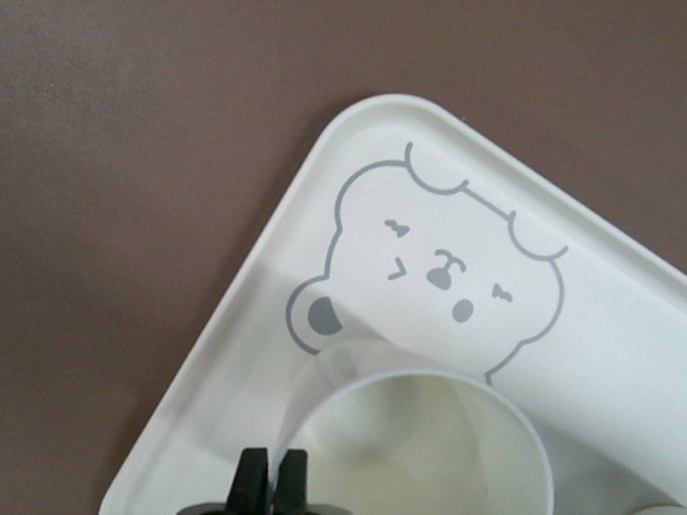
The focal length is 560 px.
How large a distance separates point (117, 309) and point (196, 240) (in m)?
0.041

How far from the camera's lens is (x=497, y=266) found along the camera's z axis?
0.227 m

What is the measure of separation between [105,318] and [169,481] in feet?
0.227

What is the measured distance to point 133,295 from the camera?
0.211 m

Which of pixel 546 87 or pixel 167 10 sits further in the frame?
pixel 546 87

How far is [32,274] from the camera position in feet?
0.674

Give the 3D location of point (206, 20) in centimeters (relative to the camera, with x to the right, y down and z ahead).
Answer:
(-5.1, -8.8, 20.9)

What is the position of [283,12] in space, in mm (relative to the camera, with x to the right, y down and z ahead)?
(-23, -92, 213)

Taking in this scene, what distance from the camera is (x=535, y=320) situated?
0.231 m

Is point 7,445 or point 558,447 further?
point 558,447

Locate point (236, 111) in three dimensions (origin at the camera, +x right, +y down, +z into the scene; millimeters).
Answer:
(-41, -55, 213)

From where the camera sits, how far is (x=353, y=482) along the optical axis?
0.699ft

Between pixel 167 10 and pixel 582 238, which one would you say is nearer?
pixel 167 10

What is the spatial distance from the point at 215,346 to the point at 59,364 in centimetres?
6.2

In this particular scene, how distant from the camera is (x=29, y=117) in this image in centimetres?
20.2

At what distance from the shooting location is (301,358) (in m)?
0.218

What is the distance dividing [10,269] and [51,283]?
0.052 ft

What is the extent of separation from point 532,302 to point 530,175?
51mm

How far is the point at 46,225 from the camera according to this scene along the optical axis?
0.205 meters

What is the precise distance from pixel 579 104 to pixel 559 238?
54 mm

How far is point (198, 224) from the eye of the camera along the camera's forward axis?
0.700 feet
